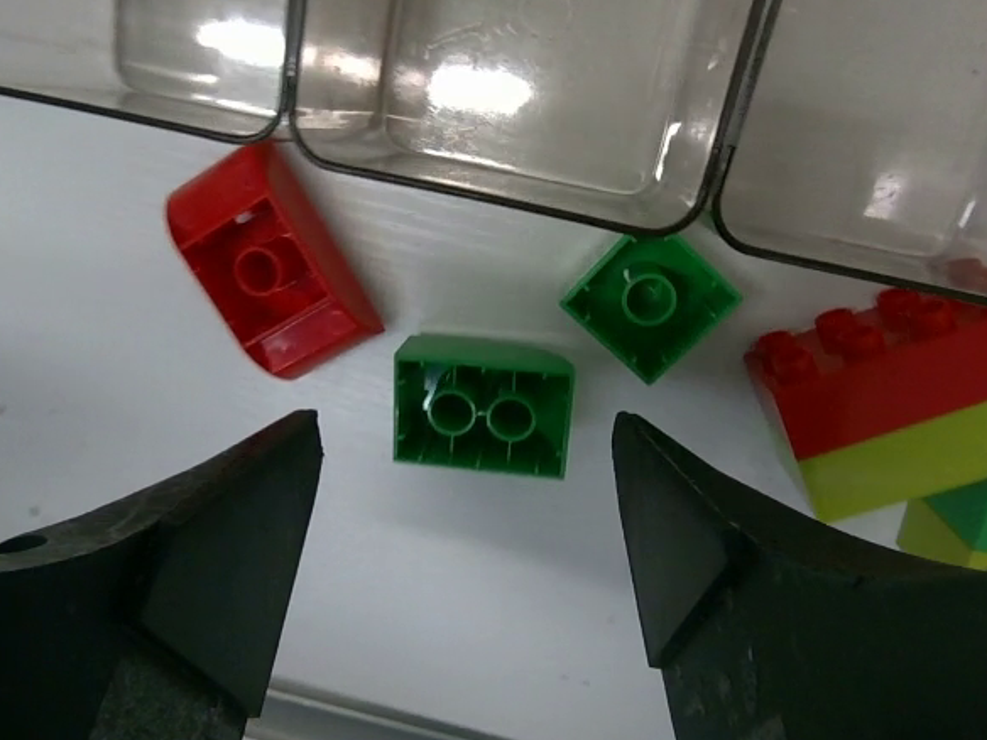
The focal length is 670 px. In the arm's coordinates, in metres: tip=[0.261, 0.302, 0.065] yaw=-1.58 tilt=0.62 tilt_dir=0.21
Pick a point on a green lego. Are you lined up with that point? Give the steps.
Green lego: at (484, 404)
Where the gripper would land if it went straight down: (485, 388)
Offset right in the picture ≈ 0.000 m
Offset up in the picture ≈ -0.005 m
Picture right, in the arm's axes = (cos(yaw), sin(yaw)) = (cos(-1.58), sin(-1.58)) = (-0.009, -1.000)
Picture up, in the arm's axes = (-sin(yaw), cos(yaw)) = (1.000, -0.009)
Move = offset right × picture right + offset up × picture up = 0.000 × (-0.009, -1.000) + (-0.005) × (1.000, -0.009) = (-0.005, 0.000) m
Goal = tip + move = (0.261, 0.302) + (-0.005, 0.000) = (0.256, 0.302) m
Length of the move = √((-0.005)² + 0.000²) = 0.005 m
Lined up (within 0.02 m)? 0.005 < 0.02, so yes
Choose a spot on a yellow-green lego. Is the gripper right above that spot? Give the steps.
Yellow-green lego: at (957, 450)
Where the gripper would land if it went straight down: (485, 388)
Offset right in the picture ≈ 0.114 m
Offset up in the picture ≈ -0.008 m
Picture right, in the arm's axes = (cos(yaw), sin(yaw)) = (cos(-1.58), sin(-1.58)) = (-0.009, -1.000)
Picture up, in the arm's axes = (-sin(yaw), cos(yaw)) = (1.000, -0.009)
Move = offset right × picture right + offset up × picture up = 0.114 × (-0.009, -1.000) + (-0.008) × (1.000, -0.009) = (-0.009, -0.114) m
Goal = tip + move = (0.261, 0.302) + (-0.009, -0.114) = (0.252, 0.188) m
Length of the move = √((-0.009)² + (-0.114)²) = 0.114 m
Lined up (within 0.02 m)? 0.114 ≥ 0.02, so no
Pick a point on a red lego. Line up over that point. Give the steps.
Red lego: at (250, 235)
Where the gripper would land if it went straight down: (485, 388)
Offset right in the picture ≈ -0.061 m
Offset up in the picture ≈ 0.039 m
Picture right, in the arm's axes = (cos(yaw), sin(yaw)) = (cos(-1.58), sin(-1.58)) = (-0.009, -1.000)
Picture up, in the arm's axes = (-sin(yaw), cos(yaw)) = (1.000, -0.009)
Move = offset right × picture right + offset up × picture up = -0.061 × (-0.009, -1.000) + 0.039 × (1.000, -0.009) = (0.040, 0.061) m
Goal = tip + move = (0.261, 0.302) + (0.040, 0.061) = (0.301, 0.363) m
Length of the move = √(0.040² + 0.061²) = 0.073 m
Lined up already (within 0.02 m)? 0.073 ≥ 0.02, so no
